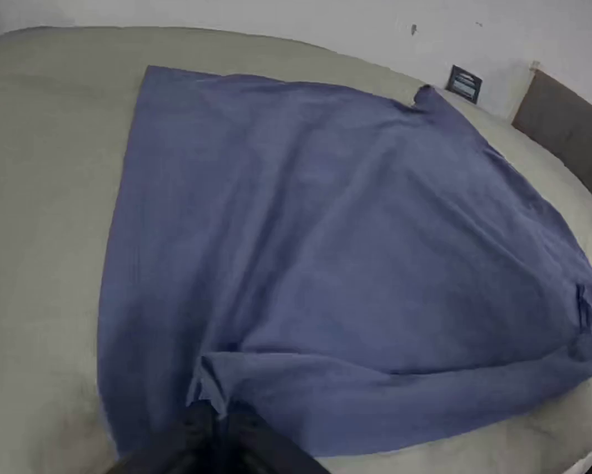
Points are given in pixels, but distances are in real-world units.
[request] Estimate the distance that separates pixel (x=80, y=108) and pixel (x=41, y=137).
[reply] 6.6 cm
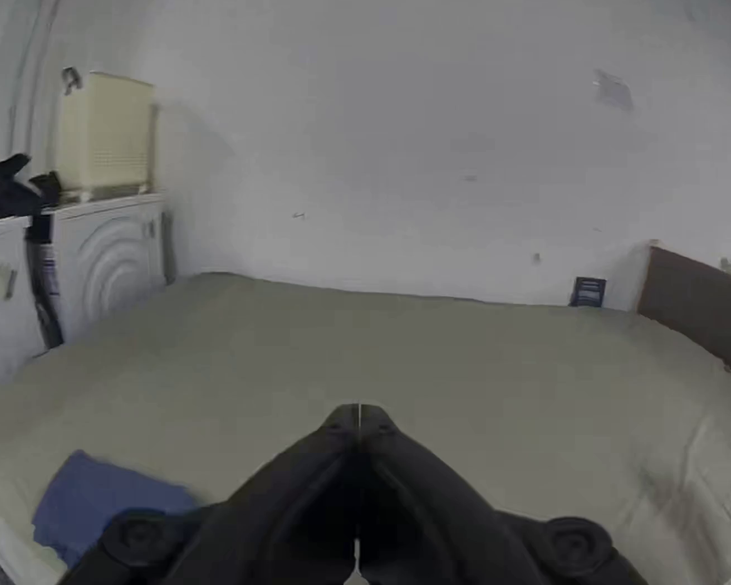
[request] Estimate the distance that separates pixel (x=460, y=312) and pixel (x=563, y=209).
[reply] 62.0 cm
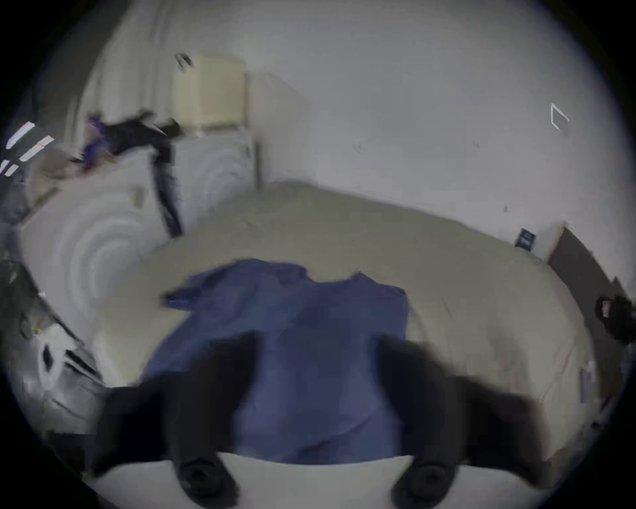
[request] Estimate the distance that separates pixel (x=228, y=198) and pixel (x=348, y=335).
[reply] 90.2 cm
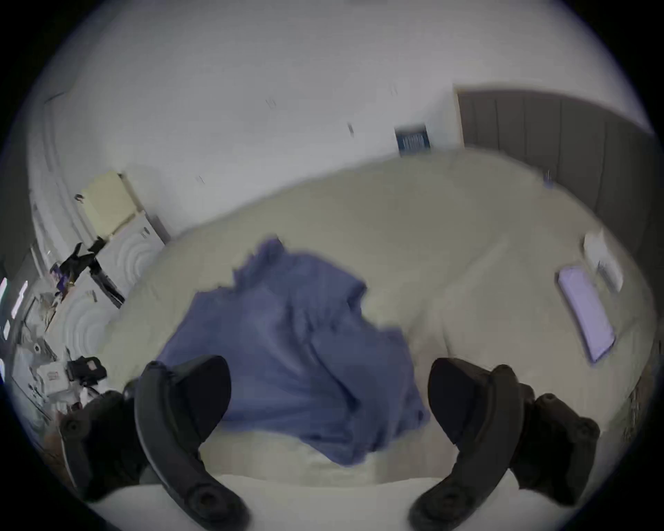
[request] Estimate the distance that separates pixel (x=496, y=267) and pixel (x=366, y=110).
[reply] 94.2 cm
